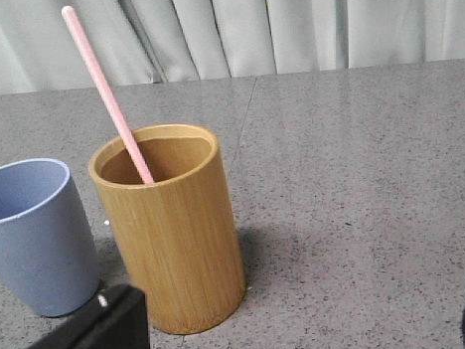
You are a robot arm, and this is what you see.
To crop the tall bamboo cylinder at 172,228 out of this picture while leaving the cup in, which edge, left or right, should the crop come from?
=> right
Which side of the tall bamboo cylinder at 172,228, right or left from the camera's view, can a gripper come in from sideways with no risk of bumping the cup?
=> right
